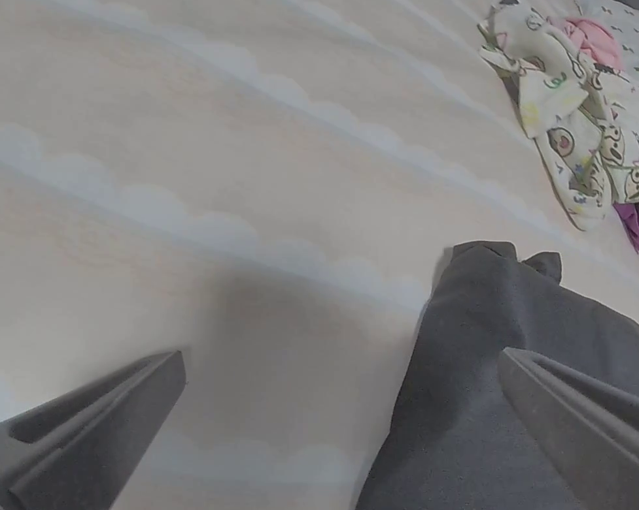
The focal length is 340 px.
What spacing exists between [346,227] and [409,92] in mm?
107

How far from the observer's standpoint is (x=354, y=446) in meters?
0.13

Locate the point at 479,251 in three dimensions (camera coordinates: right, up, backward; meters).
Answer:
(0.081, 0.000, -0.163)

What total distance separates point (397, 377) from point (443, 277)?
2.14 inches

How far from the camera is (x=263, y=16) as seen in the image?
152mm

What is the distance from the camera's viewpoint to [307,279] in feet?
0.44

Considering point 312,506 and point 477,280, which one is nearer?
point 312,506

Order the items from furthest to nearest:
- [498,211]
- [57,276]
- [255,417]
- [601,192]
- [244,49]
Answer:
1. [601,192]
2. [498,211]
3. [244,49]
4. [255,417]
5. [57,276]

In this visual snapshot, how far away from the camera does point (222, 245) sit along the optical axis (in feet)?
0.40

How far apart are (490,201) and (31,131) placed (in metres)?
0.24

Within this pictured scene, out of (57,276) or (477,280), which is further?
(477,280)

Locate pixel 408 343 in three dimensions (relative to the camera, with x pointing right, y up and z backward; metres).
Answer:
(0.039, -0.040, -0.150)

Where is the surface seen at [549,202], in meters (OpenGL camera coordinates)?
(0.189, 0.038, -0.242)

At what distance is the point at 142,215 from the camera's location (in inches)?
4.37

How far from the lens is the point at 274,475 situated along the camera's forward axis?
0.11m

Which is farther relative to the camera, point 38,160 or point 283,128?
point 283,128

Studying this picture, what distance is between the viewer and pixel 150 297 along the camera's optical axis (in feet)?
0.35

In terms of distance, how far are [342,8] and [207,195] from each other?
0.16 m

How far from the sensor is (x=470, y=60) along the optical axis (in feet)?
0.80

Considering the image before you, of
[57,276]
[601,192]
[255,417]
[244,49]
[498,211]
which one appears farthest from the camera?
[601,192]

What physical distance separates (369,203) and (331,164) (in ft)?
0.08

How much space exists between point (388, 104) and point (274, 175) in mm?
89

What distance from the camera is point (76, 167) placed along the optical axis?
0.10 meters
